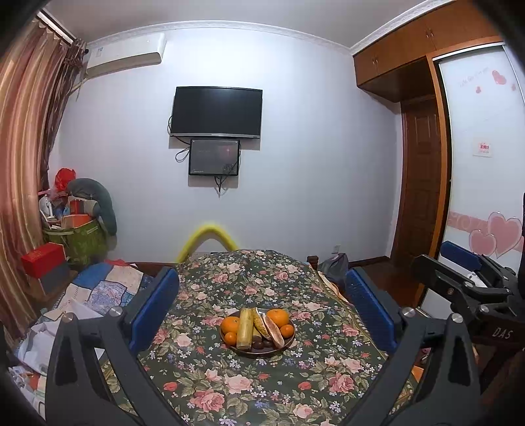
- Quick check: width of the smaller screen at [214, 156], in feet? Number only.
= 1.3
- How far from the camera would you say the pale yellow stalk at [245, 328] is, in feet? Number only.
= 1.3
- how far away is the smaller screen at [214, 156] from the pale yellow stalk at [245, 328]
(in feet) Number only.
= 4.4
